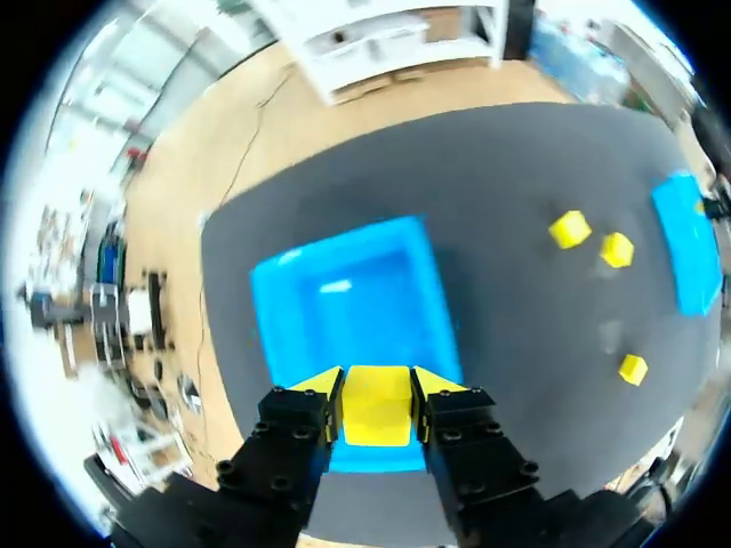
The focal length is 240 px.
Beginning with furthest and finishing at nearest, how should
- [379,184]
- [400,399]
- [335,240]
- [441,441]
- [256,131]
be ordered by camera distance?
[256,131]
[379,184]
[335,240]
[400,399]
[441,441]

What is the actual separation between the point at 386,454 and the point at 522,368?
0.574ft

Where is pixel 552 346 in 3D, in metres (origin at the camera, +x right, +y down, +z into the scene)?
(0.203, 0.078, 0.217)

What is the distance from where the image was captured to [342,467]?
0.184 meters

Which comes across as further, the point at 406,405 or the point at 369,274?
the point at 369,274

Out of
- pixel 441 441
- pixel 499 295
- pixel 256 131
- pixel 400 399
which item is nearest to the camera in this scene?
pixel 441 441

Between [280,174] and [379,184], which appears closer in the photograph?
[379,184]

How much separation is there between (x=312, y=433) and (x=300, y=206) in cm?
28.6

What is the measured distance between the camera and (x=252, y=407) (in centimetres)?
29.2

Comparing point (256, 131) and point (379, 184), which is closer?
point (379, 184)

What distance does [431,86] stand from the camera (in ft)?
3.372

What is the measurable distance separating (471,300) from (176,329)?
196.9 centimetres

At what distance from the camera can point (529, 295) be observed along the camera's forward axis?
22.9 centimetres

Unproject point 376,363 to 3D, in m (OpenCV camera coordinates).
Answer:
(0.000, 0.095, 0.259)

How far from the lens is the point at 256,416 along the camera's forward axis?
0.291m

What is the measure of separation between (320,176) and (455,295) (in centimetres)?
22.7

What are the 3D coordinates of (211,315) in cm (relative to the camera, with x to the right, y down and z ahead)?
(-26.7, 5.9, 32.1)

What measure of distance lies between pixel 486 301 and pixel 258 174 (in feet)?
4.677

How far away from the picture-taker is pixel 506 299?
0.770 feet

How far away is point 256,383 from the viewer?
29.2 cm

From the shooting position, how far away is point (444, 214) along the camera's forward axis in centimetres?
25.7

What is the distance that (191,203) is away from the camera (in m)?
1.368

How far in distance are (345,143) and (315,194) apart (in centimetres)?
8.5
